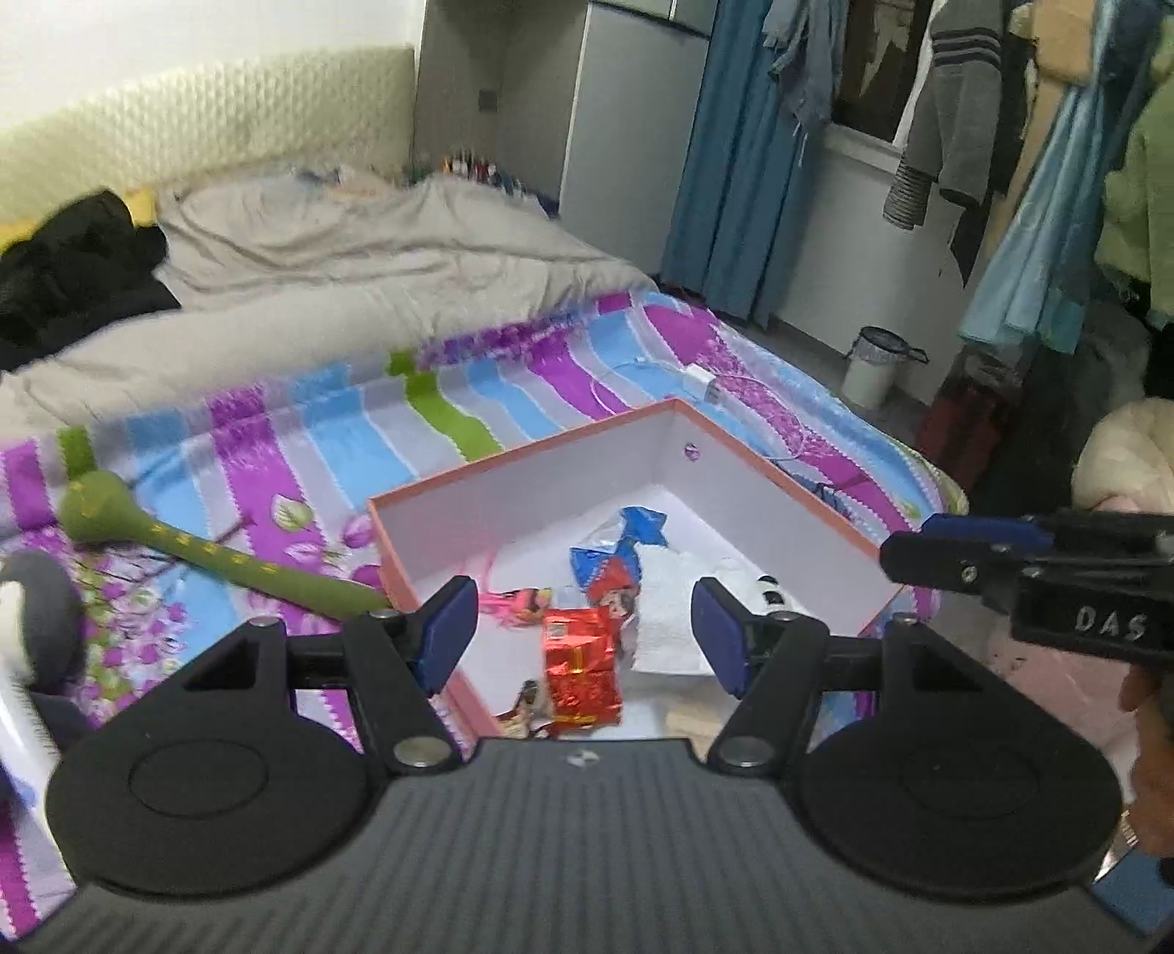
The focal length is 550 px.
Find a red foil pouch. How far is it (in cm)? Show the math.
Pixel: (577, 637)
Edges: (546, 671), (613, 663)
Size in pixels = √((613 − 546)² + (671 − 663)²) = 67 px
True size ≈ 5.3 cm
Depth = focal length × true size / size in pixels = 550 × 5.3 / 67 = 43.5 cm
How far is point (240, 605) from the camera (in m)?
0.42
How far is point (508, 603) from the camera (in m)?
0.47
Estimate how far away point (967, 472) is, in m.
1.51
